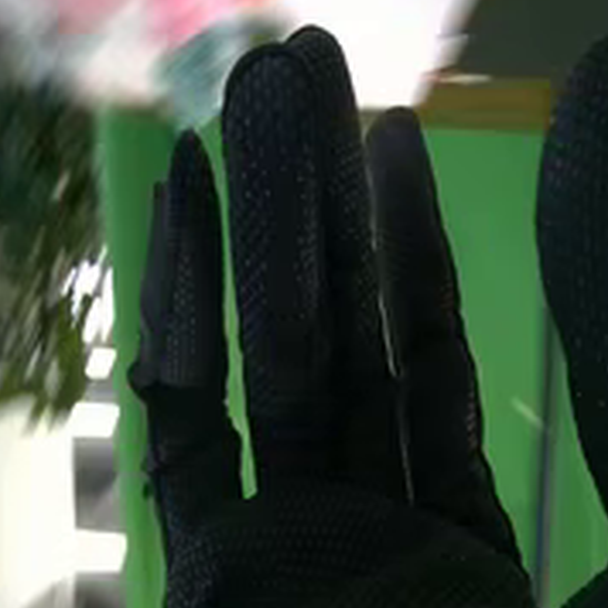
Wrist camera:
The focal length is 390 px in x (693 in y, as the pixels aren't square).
Input: Distance from camera to pixel (x=8, y=561) minus distance to pixel (x=490, y=428): what is it? No need to be exact.
Output: 1.3 m
Input: Pixel (x=490, y=428) from pixel (x=25, y=421), distance? No need to be exact.
Output: 2.8 m
Input: I'd like the distance from the camera to pixel (x=128, y=336). No need to be exact.
Output: 1.4 m
Input: What's the distance from my viewpoint to pixel (x=35, y=285)? No need to be exact.
Output: 2.4 m
Input: Work out how far pixel (x=25, y=421) is from the camera's viewpoint. No need to be exact.
Output: 2.6 m
